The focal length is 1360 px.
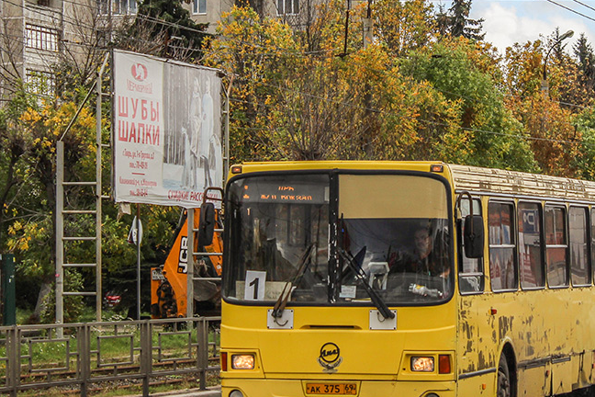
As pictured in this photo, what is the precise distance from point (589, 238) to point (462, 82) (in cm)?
2788

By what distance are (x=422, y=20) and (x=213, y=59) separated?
8.77 meters

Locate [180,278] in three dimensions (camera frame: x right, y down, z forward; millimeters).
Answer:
(-2399, 1647, 28031)

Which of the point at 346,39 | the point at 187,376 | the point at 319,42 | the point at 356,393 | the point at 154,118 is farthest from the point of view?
the point at 319,42

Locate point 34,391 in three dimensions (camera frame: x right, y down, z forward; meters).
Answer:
(-3.45, 2.54, 18.05)

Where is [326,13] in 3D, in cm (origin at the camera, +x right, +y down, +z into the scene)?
(103, -659, 4819)

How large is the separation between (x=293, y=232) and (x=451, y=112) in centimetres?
3018

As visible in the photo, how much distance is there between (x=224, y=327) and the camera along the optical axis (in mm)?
13362

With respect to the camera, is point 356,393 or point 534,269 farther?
point 534,269

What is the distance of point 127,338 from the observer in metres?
19.6

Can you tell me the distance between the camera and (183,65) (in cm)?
2611

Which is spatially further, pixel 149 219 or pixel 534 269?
pixel 149 219

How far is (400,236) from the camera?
12.9 metres

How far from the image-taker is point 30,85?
39.4m

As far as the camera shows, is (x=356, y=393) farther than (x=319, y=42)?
No

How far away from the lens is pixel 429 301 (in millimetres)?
12733

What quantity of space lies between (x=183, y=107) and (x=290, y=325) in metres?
13.6

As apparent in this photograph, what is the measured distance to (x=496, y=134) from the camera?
1788 inches

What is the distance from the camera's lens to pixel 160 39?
5273 cm

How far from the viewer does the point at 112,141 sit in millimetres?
24291

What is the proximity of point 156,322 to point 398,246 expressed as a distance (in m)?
7.95

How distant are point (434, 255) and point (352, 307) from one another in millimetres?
921

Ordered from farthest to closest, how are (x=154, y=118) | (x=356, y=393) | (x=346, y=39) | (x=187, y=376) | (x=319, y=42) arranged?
(x=319, y=42)
(x=346, y=39)
(x=154, y=118)
(x=187, y=376)
(x=356, y=393)
